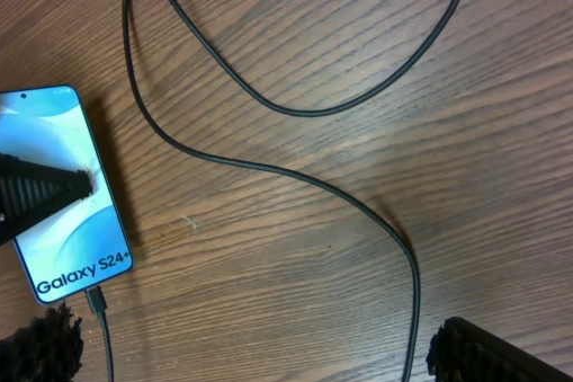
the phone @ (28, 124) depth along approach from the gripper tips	19cm
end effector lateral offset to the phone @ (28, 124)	Left: 17cm
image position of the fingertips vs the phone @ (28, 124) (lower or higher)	Lower
